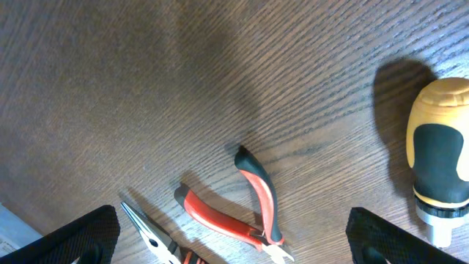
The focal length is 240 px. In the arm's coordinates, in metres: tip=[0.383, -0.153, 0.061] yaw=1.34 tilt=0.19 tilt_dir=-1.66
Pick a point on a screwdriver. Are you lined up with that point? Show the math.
Screwdriver: pixel (437, 147)
Spot straight below the gripper: (253, 138)
Error right in the picture ≈ 0.088 m
Error up in the picture ≈ 0.019 m (measured in the arm's xy plane; from this camera angle, the point appears below the landing spot)
Picture right, in the arm's axes = (cos(yaw), sin(yaw)) = (cos(1.34), sin(1.34)) = (0.229, 0.973)
Picture up, in the arm's axes = (-sin(yaw), cos(yaw)) = (-0.973, 0.229)
Move = error right * picture right + error up * picture up = 0.088 * (0.229, 0.973) + 0.019 * (-0.973, 0.229) = (0.002, 0.090) m
New position = tip + move = (0.383, -0.153) + (0.002, 0.090) = (0.385, -0.063) m
Length of the move = sqrt(0.002^2 + 0.090^2) = 0.090 m
Lined up (within 0.02 m)? 0.090 >= 0.02, so no
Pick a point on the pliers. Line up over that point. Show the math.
Pliers: pixel (266, 240)
Spot straight below the gripper: (253, 138)
Error right in the picture ≈ 0.015 m
Error up in the picture ≈ -0.084 m
Picture right, in the arm's axes = (cos(yaw), sin(yaw)) = (cos(1.34), sin(1.34)) = (0.229, 0.973)
Picture up, in the arm's axes = (-sin(yaw), cos(yaw)) = (-0.973, 0.229)
Move = error right * picture right + error up * picture up = 0.015 * (0.229, 0.973) + (-0.084) * (-0.973, 0.229) = (0.085, -0.005) m
New position = tip + move = (0.383, -0.153) + (0.085, -0.005) = (0.468, -0.158) m
Length of the move = sqrt(0.085^2 + (-0.005)^2) = 0.085 m
Lined up before moving (within 0.02 m)? 0.085 >= 0.02, so no
